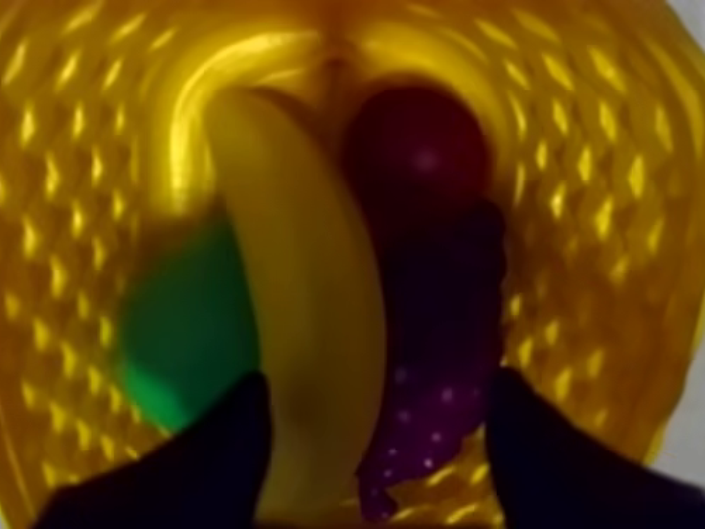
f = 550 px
<question>Order the banana at 297,282 and the yellow basket at 37,211 by distance to the camera: which is closest?</question>
<answer>When the banana at 297,282 and the yellow basket at 37,211 are compared by distance to the camera, the closer is the yellow basket.</answer>
<question>What is the direct line distance between point 642,80 and the banana at 297,282?</question>
<answer>The 3D distance between point 642,80 and the banana at 297,282 comes to 4.1 inches.</answer>
<question>How much distance separates the camera from point 642,80?</question>
<answer>The scene depth at point 642,80 is 4.6 inches.</answer>
<question>Camera distance of point 590,40?</question>
<answer>Seen from the camera, point 590,40 lies at a depth of 4.7 inches.</answer>
<question>Is point 638,206 more than 12 inches from where the picture was taken? Yes or no?</question>
<answer>no</answer>
